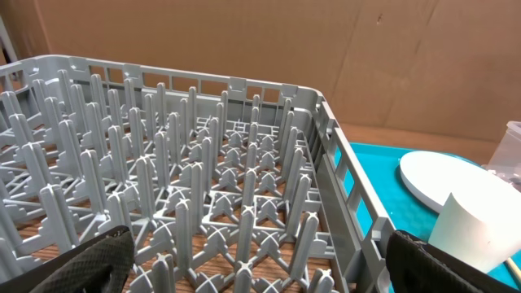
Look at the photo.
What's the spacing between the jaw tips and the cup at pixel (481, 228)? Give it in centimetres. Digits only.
25

